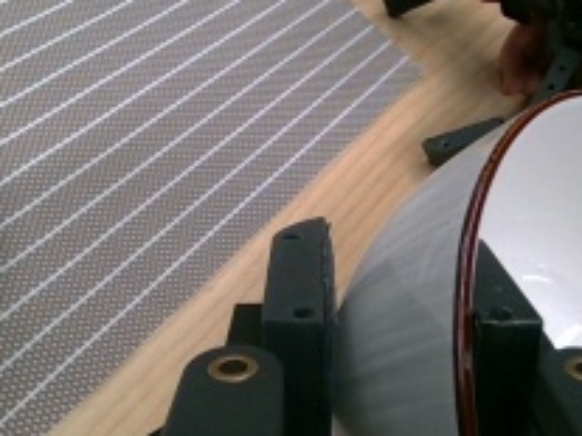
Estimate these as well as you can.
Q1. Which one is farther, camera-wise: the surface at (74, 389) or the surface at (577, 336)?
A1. The surface at (74, 389).

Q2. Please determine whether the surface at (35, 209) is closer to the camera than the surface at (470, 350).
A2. No.

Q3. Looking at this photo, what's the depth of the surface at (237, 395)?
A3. 6.7 centimeters.

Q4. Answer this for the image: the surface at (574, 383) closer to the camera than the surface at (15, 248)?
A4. Yes.

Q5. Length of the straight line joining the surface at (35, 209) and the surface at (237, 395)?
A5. 18.2 centimeters.

